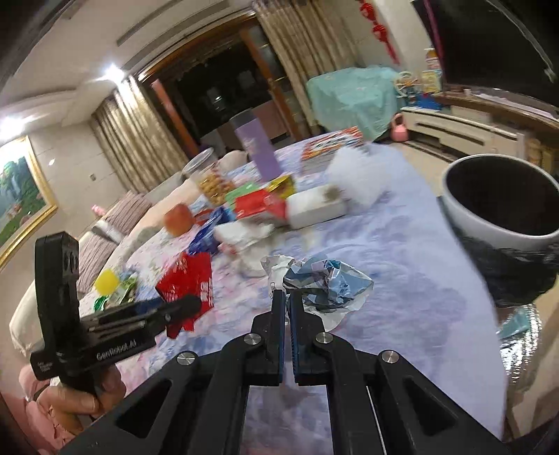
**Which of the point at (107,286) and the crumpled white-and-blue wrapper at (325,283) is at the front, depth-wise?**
the crumpled white-and-blue wrapper at (325,283)

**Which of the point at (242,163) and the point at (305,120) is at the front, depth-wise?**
the point at (242,163)

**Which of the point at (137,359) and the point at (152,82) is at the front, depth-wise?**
the point at (137,359)

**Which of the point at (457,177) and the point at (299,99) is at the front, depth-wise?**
the point at (457,177)

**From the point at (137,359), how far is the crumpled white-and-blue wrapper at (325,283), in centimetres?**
roughly 31.3 cm

